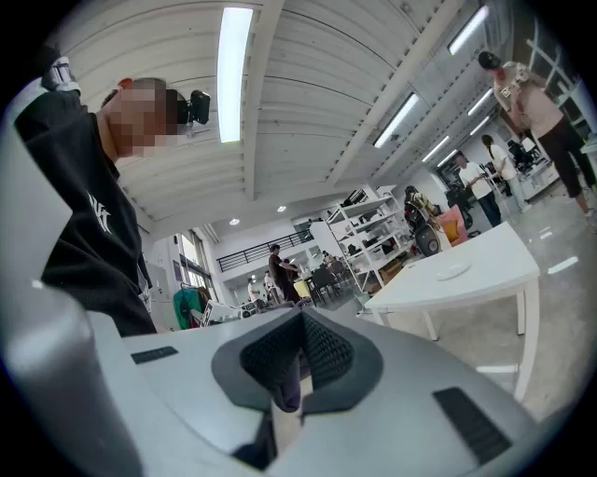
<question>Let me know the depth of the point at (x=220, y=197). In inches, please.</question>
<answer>95.6 in.</answer>
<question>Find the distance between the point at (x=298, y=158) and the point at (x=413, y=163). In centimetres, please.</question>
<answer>541.7 cm.</answer>
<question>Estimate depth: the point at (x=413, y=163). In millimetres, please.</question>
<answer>4525 mm.</answer>
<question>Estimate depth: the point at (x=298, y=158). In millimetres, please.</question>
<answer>2462 mm.</answer>
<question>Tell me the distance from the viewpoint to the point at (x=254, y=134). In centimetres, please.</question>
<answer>145.8 cm.</answer>
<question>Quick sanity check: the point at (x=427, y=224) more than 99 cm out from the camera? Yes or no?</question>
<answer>Yes.</answer>
